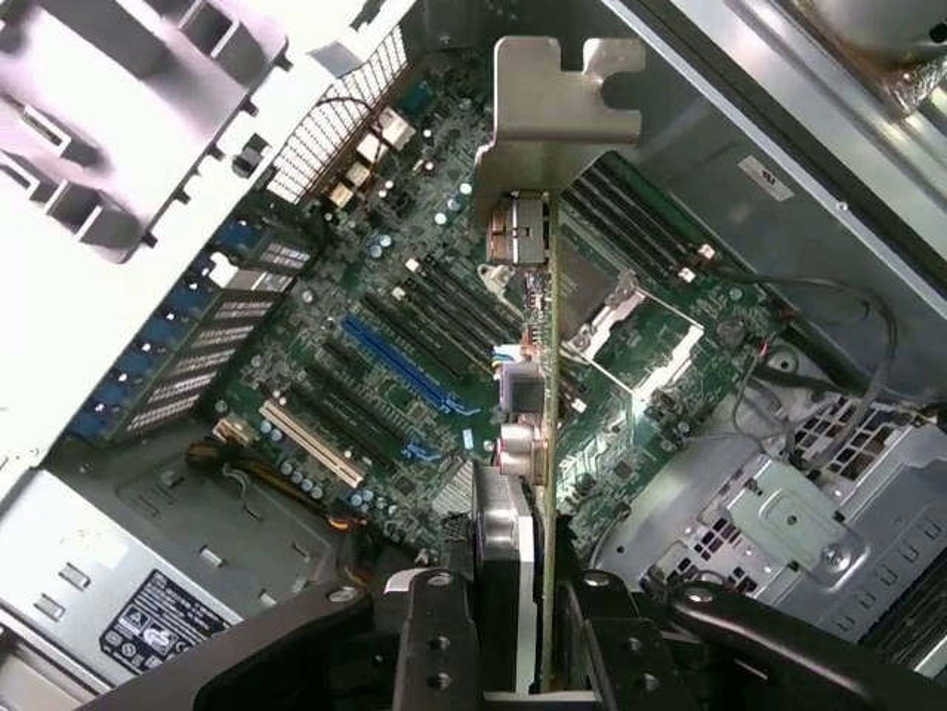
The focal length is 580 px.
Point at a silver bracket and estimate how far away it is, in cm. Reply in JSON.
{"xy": [554, 122], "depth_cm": 9.5}
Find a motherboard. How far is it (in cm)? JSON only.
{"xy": [363, 391], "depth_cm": 41.4}
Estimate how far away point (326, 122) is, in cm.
30.6
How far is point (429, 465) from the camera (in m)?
0.42
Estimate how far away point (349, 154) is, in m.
0.38
